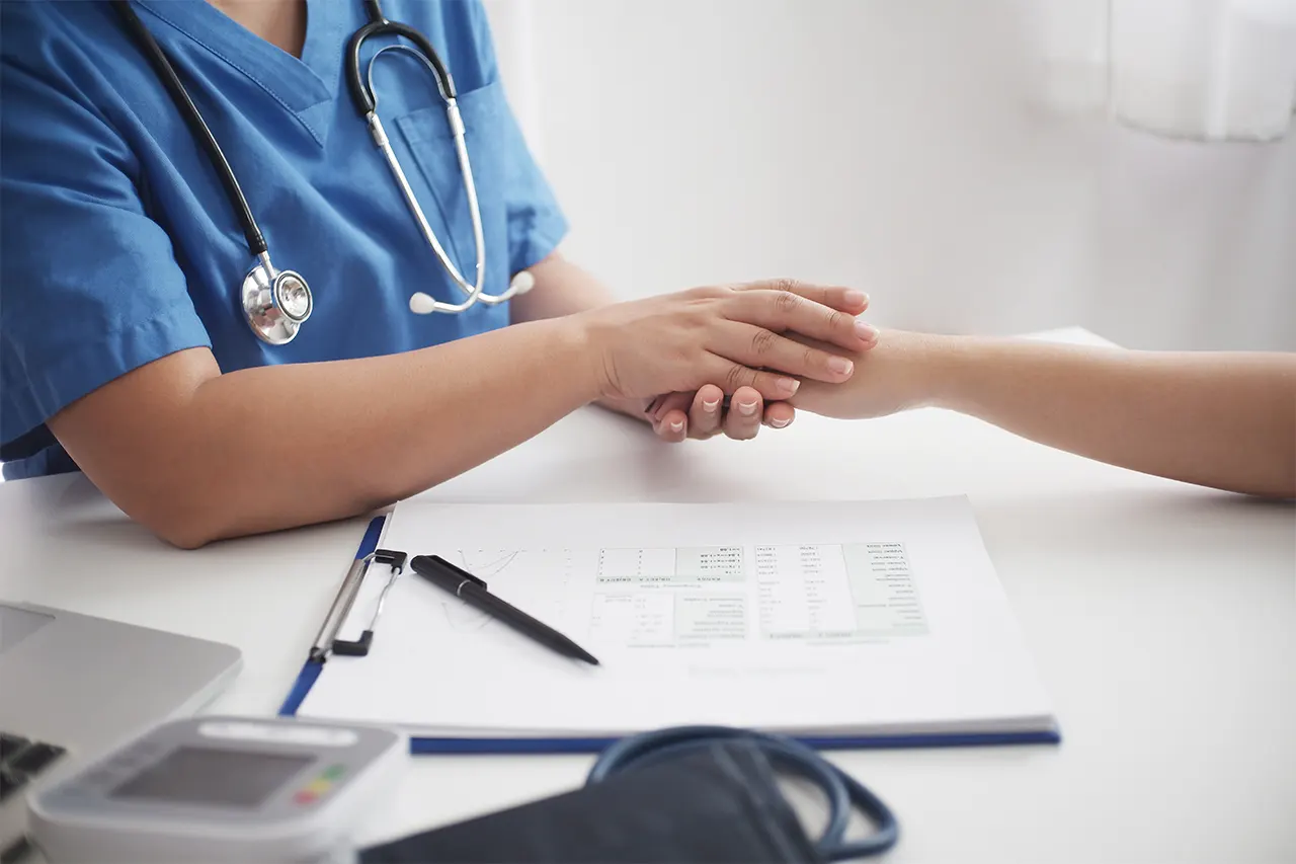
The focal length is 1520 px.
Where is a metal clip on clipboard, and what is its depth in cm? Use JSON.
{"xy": [348, 601], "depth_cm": 70.3}
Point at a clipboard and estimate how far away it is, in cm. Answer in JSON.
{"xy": [556, 748], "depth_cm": 61.3}
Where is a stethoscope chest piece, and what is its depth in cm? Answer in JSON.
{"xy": [275, 303], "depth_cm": 87.5}
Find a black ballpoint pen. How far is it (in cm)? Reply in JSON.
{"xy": [494, 605], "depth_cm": 68.7}
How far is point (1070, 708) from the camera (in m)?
0.627
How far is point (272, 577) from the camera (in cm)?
74.8
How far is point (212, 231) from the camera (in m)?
0.850
